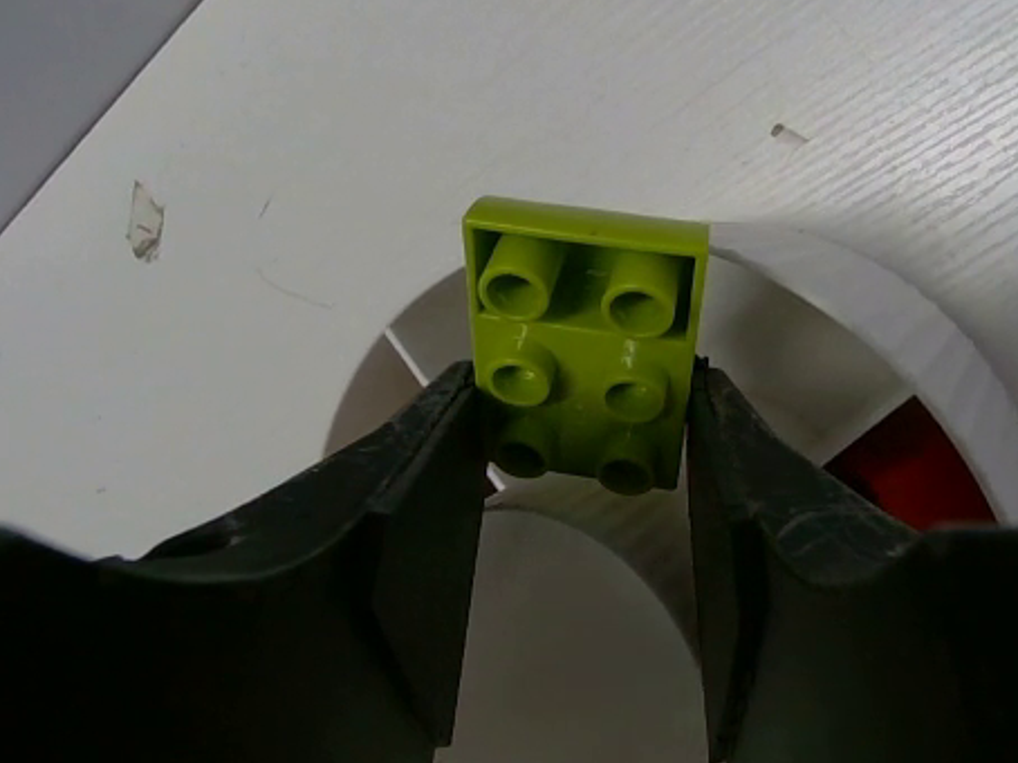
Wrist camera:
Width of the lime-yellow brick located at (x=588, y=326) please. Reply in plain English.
Just about 1.3 inches.

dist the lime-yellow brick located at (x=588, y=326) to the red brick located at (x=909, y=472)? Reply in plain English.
That's roughly 2.3 inches.

